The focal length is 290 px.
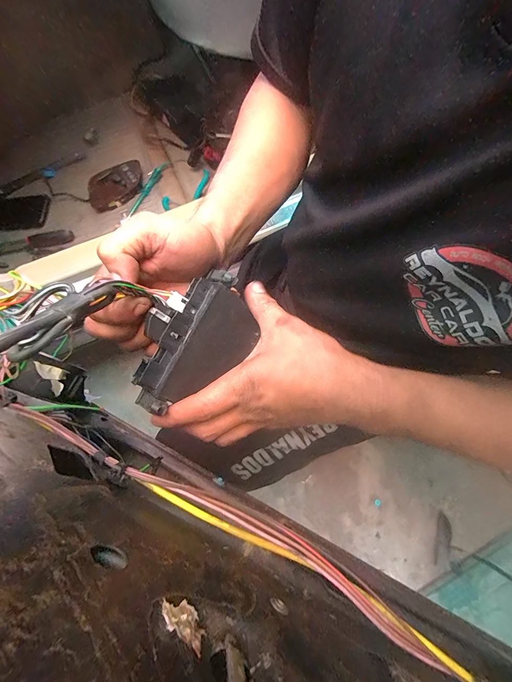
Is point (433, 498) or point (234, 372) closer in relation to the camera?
point (234, 372)

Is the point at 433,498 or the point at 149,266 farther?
the point at 433,498

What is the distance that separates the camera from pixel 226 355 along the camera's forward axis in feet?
0.825

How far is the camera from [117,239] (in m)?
0.194

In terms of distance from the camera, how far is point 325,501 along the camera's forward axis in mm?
678

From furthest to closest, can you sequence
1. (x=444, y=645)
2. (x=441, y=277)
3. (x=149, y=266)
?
(x=444, y=645) → (x=149, y=266) → (x=441, y=277)

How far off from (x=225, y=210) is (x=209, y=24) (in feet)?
1.090

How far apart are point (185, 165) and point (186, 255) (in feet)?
1.890

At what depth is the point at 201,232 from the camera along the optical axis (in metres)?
0.227

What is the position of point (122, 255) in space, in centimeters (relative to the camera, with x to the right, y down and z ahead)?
(-9.0, -5.8, 19.8)

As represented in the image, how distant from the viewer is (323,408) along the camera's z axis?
21.6cm

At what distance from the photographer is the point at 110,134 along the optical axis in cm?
73.3

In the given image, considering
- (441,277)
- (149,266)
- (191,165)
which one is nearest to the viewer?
(441,277)

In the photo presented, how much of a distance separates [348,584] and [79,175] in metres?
0.919

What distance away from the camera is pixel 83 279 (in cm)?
50.7

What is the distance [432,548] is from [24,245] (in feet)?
3.639

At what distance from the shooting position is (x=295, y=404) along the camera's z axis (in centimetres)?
21.7

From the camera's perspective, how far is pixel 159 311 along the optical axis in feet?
0.706

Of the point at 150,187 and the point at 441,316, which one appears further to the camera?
the point at 150,187

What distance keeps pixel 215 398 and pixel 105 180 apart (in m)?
0.663

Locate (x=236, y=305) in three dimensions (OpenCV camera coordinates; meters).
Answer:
(-0.016, -0.030, 0.249)

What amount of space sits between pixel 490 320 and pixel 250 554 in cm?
20.9

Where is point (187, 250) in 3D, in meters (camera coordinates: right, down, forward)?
(-0.050, -0.067, 0.217)
